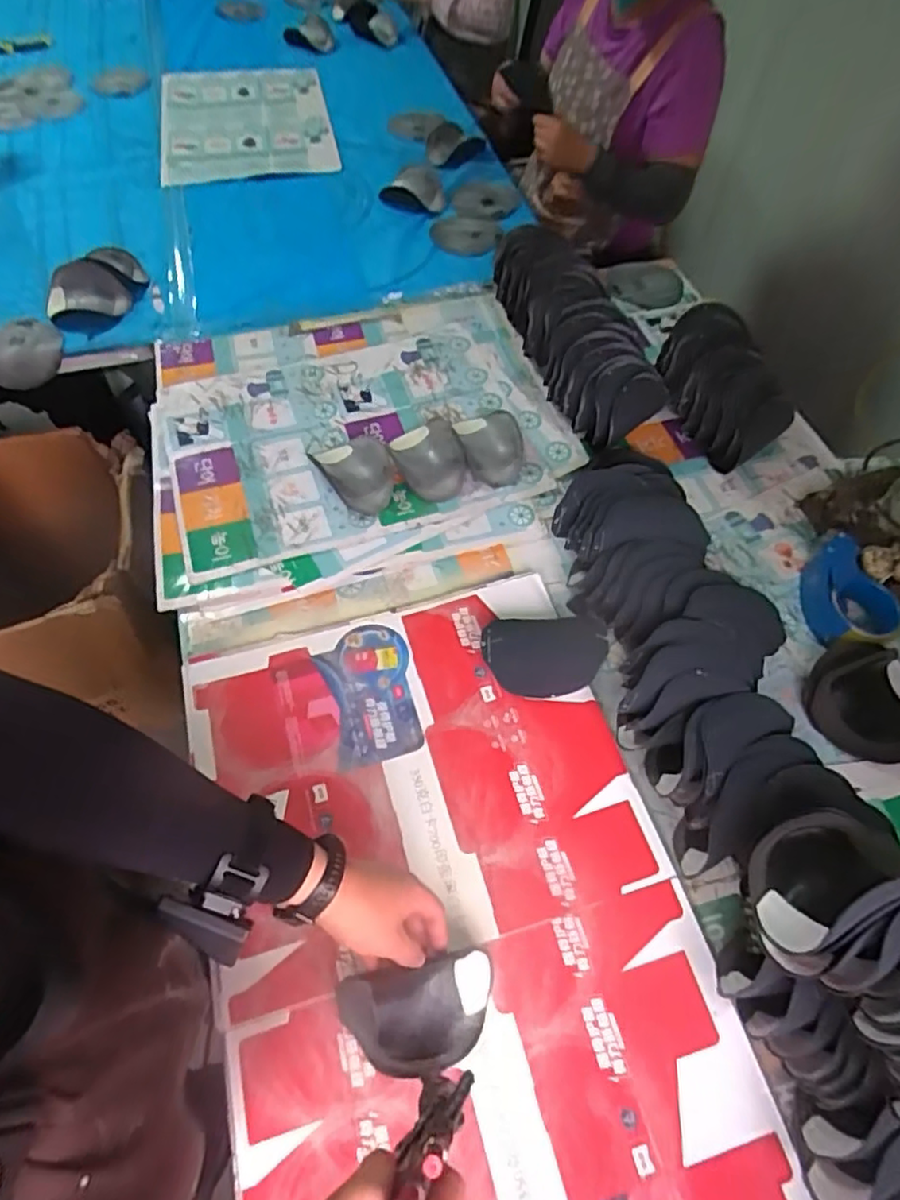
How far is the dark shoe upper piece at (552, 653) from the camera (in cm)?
75.2
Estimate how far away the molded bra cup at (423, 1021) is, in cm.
56.8
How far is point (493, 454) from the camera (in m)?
0.957
